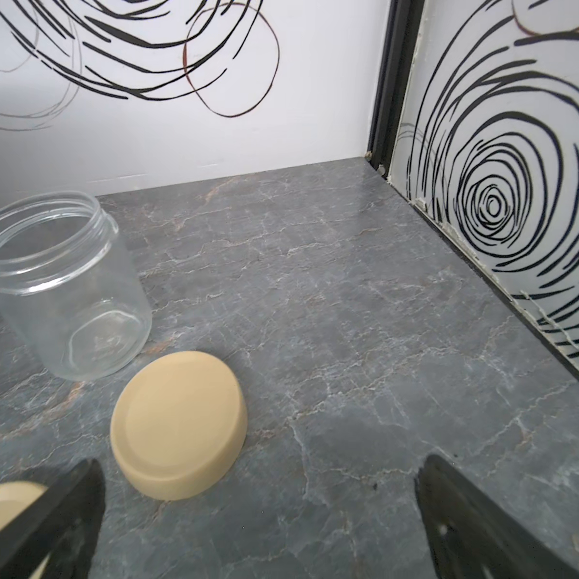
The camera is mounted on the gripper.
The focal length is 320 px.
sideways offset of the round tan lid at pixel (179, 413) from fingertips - Left: 5.2 centimetres.
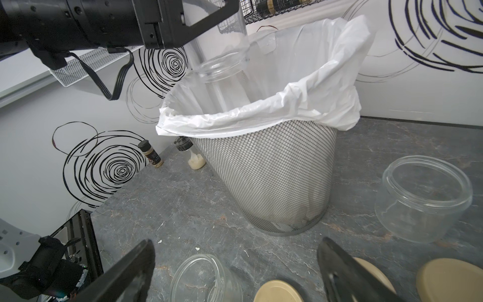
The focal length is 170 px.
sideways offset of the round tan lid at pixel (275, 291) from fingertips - Right: 6.1 centimetres.
